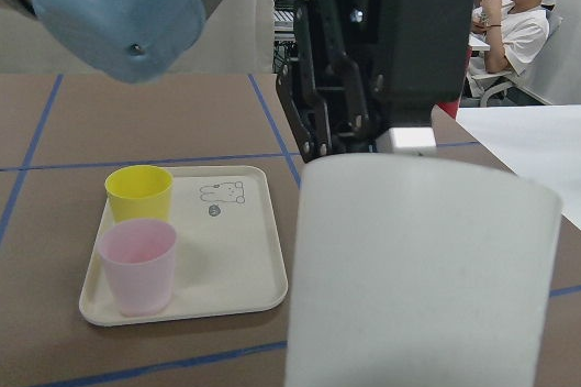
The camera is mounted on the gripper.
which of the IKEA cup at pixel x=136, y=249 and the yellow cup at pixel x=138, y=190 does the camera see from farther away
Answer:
the yellow cup
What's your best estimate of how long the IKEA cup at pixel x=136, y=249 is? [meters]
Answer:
0.101 m
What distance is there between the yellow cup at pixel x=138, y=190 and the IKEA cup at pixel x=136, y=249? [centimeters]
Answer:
11.1 cm
